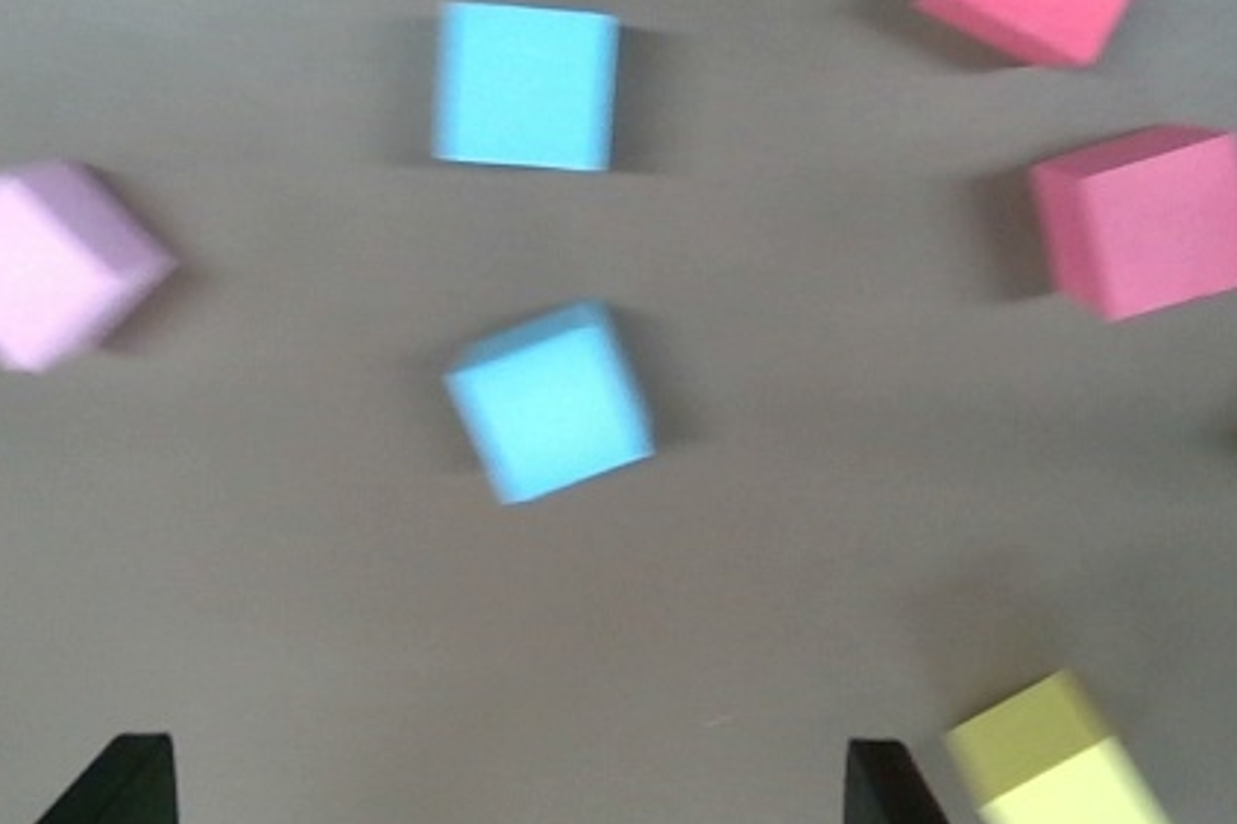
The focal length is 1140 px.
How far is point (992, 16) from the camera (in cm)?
43.0
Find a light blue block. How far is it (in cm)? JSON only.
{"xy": [529, 74], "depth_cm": 43.6}
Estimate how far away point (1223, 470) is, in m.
0.528
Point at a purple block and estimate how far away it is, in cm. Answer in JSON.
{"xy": [33, 259], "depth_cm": 46.4}
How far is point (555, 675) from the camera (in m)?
0.571
